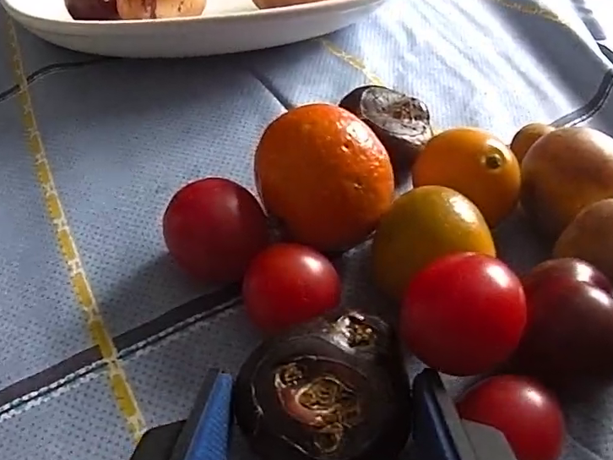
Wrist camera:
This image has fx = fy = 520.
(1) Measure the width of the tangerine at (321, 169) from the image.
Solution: approx. 39 millimeters
